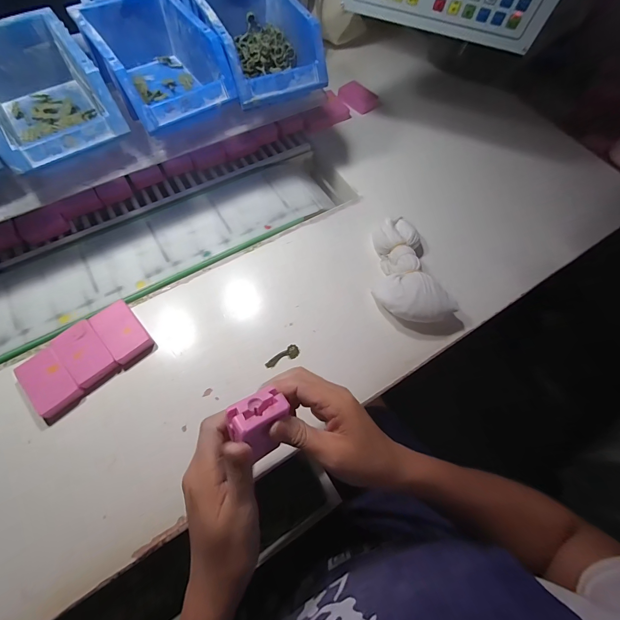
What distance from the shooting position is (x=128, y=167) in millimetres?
366

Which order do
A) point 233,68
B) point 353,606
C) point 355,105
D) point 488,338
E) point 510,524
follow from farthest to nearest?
point 488,338 > point 355,105 > point 233,68 > point 510,524 > point 353,606

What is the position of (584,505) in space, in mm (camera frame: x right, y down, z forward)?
(668, 477, 863)

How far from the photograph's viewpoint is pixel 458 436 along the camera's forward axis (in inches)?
43.75

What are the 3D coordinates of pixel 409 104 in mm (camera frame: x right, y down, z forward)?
(187, -396, 613)

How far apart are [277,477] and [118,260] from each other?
35.7cm

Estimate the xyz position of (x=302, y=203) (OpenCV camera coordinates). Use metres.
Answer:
(-0.013, -0.166, 0.493)

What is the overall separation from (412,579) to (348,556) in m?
0.117

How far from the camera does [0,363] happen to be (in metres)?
0.357

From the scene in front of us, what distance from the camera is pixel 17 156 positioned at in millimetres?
298

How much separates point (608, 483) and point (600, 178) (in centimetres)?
72.6

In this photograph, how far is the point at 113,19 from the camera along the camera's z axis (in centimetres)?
37.1

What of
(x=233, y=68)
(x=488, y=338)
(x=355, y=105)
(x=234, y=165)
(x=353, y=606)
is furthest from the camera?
(x=488, y=338)

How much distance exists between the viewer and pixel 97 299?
0.395 metres

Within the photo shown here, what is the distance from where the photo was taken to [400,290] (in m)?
0.408

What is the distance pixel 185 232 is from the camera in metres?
0.450

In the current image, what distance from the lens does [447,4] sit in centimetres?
38.9

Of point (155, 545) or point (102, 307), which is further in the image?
point (102, 307)

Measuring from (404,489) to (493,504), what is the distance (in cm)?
10.4

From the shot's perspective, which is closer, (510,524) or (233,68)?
(510,524)

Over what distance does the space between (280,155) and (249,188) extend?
0.103m

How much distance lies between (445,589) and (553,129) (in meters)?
0.716

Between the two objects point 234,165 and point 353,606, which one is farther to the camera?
point 234,165
